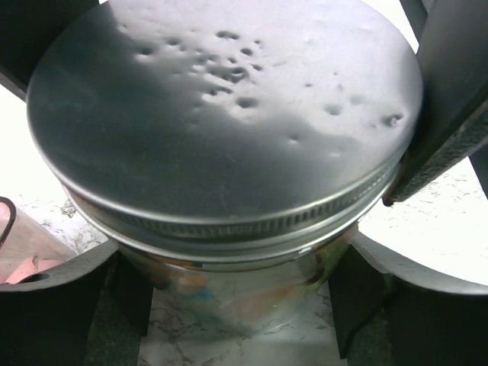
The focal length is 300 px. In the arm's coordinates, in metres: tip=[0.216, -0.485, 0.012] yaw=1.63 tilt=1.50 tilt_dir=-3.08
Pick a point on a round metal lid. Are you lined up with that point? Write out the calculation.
Round metal lid: at (197, 112)
Going straight down, the gripper lands at: (245, 221)
Gap right in the picture ~ -0.005 m
Gap up in the picture ~ -0.027 m, ignoring height (the point only appears above the landing spot because of the viewpoint)
Picture right, in the arm's axes = (cos(yaw), sin(yaw)) = (cos(1.63), sin(1.63)) = (-0.059, 0.998)
Picture up, in the arm's axes = (-sin(yaw), cos(yaw)) = (-0.998, -0.059)
Move = gap right * picture right + gap up * picture up = -0.005 * (-0.059, 0.998) + (-0.027) * (-0.998, -0.059) = (0.027, -0.003) m
New position = tip + move = (0.216, -0.485) + (0.027, -0.003) = (0.243, -0.488) m
Distance to move = sqrt(0.027**2 + (-0.003)**2) = 0.027 m
Lined up (within 0.02 m)? 0.027 >= 0.02, so no
